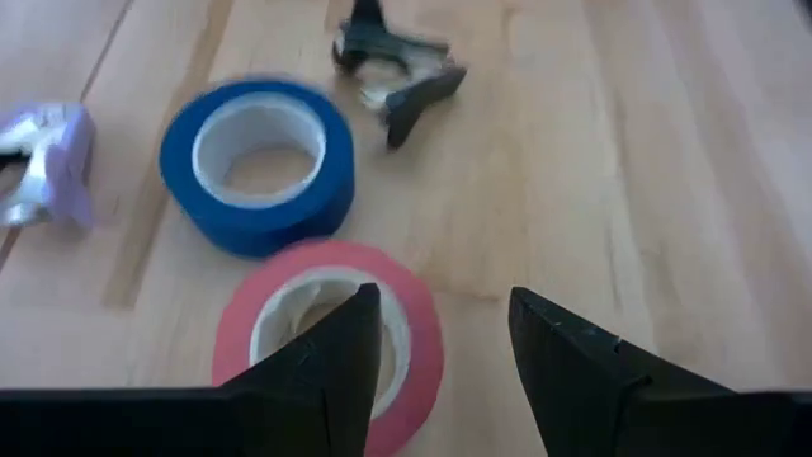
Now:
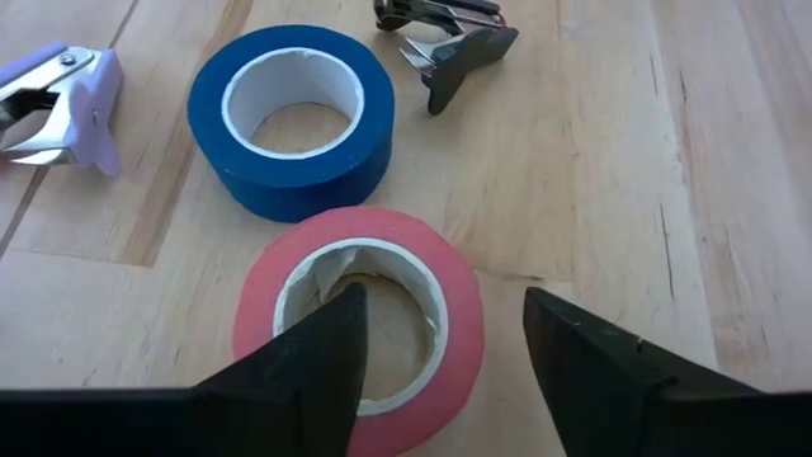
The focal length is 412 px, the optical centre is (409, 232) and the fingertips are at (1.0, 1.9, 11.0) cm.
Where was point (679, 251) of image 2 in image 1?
[622, 264]
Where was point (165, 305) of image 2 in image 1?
[146, 345]
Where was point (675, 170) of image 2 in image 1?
[615, 188]
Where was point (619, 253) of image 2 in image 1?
[569, 269]
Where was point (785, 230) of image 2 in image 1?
[713, 238]
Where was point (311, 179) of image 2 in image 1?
[279, 220]
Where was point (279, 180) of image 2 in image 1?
[250, 223]
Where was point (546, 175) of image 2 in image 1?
[499, 201]
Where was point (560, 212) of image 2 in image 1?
[513, 234]
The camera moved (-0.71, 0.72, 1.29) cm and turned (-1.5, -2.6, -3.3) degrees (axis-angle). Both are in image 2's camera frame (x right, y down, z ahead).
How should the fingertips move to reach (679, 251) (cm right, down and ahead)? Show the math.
Match in image 1: (622, 264)
Lens distortion: small
Without the rotation = (622, 264) rotated by (1.5, 2.6, 3.3) degrees = (644, 267)
Disparity in x = 644 − 679 = -35 px
Pixels from centre = 644 − 409 = 235 px
Depth = (focal length × move right − pixels from centre × move ahead) ÷ disparity = (412 × (-0.71) − 235 × 1.29) ÷ (-35) = (-292.52 − 303.15) ÷ (-35) = -595.67 ÷ (-35) = 17.0 cm
Right of the camera ≈ 11.3 cm
Down from the camera ≈ 0.8 cm
Offset = (right, down, depth) − fingertips = (11.3, 0.8, 17.0) − (1.0, 1.9, 11.0) = (10.3, -1.1, 6.0) cm
Between the fingers? no
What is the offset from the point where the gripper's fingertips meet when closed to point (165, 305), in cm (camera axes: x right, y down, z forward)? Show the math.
Match in image 1: (146, 345)
Lens distortion: small, but the shift is too small to rely on once the turn is undone
Depth ≈ 13.4 cm
Right of the camera = (x − centre x) × depth ÷ focal length = (165 − 409) × 13.4 ÷ 412 = -7.9 cm
Down from the camera = (y − centre y) × depth ÷ focal length = (305 − 232) × 13.4 ÷ 412 = 2.4 cm
Offset = (right, down, depth) − fingertips = (-7.9, 2.4, 13.4) − (1.0, 1.9, 11.0) = (-8.9, 0.5, 2.4) cm
Between the fingers? no
